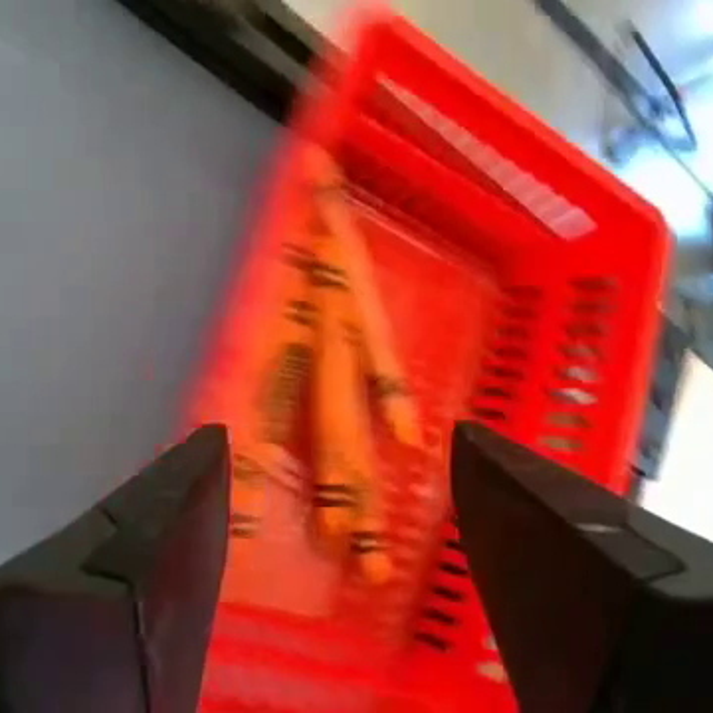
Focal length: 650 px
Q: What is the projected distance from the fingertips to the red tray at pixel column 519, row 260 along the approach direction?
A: approx. 10.8 cm
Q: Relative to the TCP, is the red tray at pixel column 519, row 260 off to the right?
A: yes
